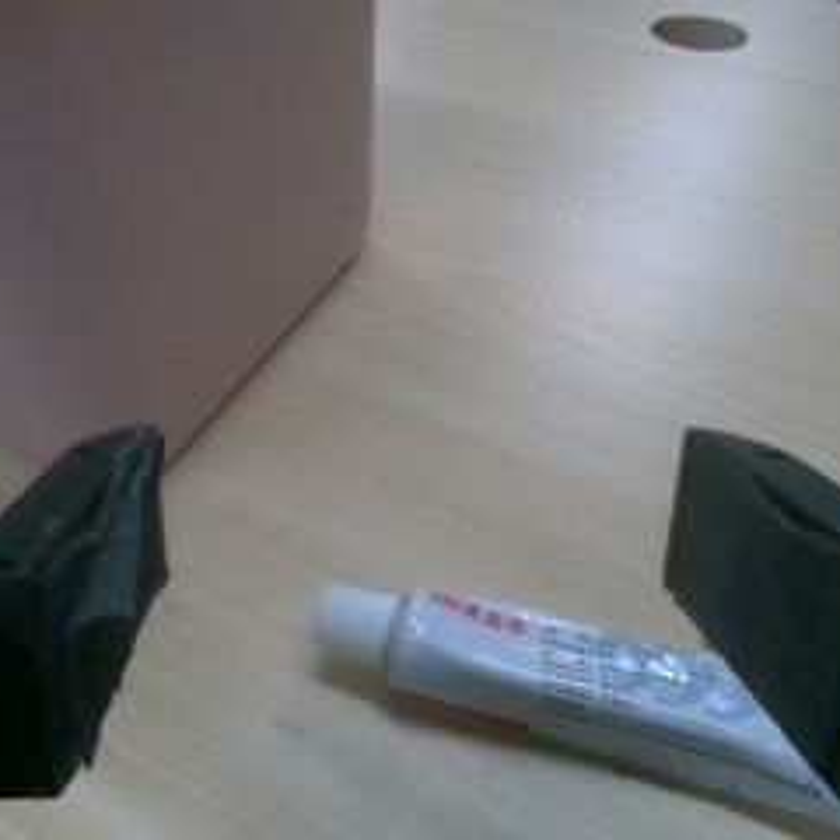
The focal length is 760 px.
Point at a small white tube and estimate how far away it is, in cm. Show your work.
Pixel: (586, 677)
Opposite edges: (618, 757), (653, 647)
Size in pixels = √((653 − 618)² + (757 − 647)²) = 115 px
Actual size ≈ 2.2 cm
Distance from the camera = focal length × actual size ÷ size in pixels = 760 × 2.2 ÷ 115 = 14.5 cm
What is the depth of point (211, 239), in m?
0.187
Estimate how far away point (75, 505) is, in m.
0.076
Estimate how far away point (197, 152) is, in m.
0.170
